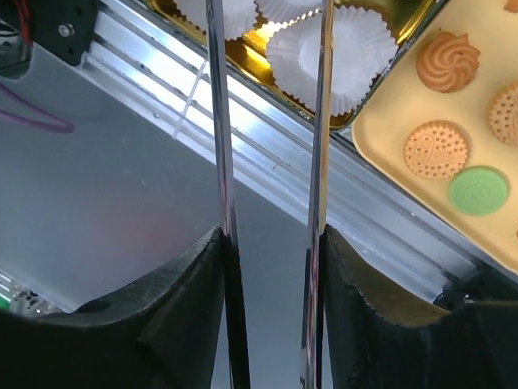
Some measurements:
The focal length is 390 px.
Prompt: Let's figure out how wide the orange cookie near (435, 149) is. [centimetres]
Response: 4.7 centimetres

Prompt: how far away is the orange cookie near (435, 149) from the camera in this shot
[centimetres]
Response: 30.3 centimetres

